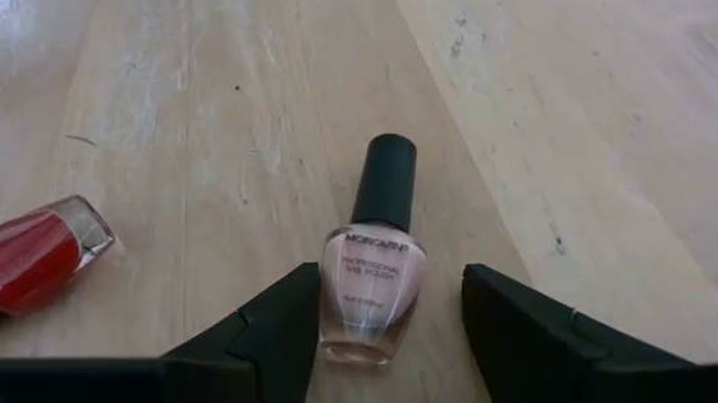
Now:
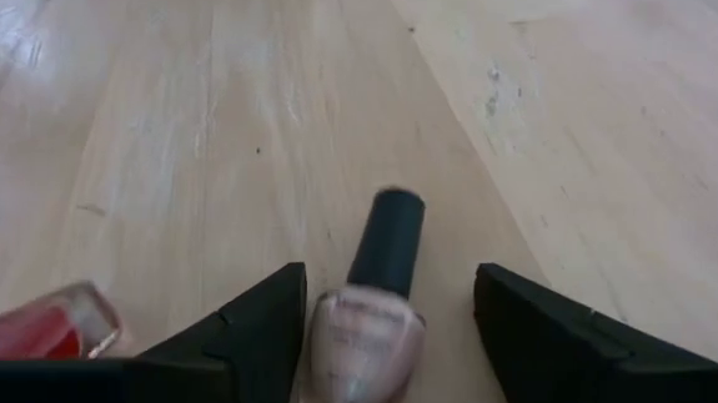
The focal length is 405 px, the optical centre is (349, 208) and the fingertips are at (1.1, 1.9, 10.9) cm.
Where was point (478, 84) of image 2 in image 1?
[445, 28]
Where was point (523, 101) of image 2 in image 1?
[487, 45]
